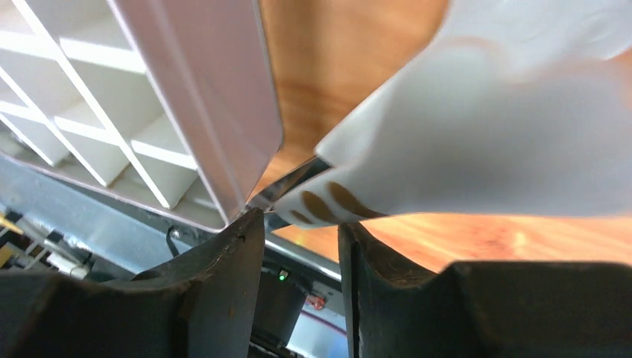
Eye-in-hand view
Operator: The surface at x=311, y=288: less than 200 millimetres from camera?
Robot: No
Operator: Checking: how far is the surface at x=131, y=23 from the surface at x=426, y=169? No need to be exact.
Robot: Around 105 millimetres
Operator: Please give distance of the surface at x=564, y=121 from the surface at x=322, y=44. No need to be exact.
Robot: Around 89 millimetres
Operator: What is the distance between the camera and the surface at x=426, y=169? No need to be exact.
Robot: Around 123 millimetres
Operator: From where this photo was taken, how far away is the surface at x=131, y=23? No need to be exact.
Robot: Around 75 millimetres
Operator: Is it the case that the surface at x=308, y=241 lies farther from the camera than the surface at x=322, y=44?
Robot: Yes
Operator: If you stretched a string from the surface at x=417, y=165 straight to the surface at x=311, y=288, how long would it be? No need to be exact.
Robot: Around 232 millimetres
Operator: Compute the depth of the surface at x=564, y=121 in camera coordinates. No need to be exact.
Robot: Around 107 millimetres
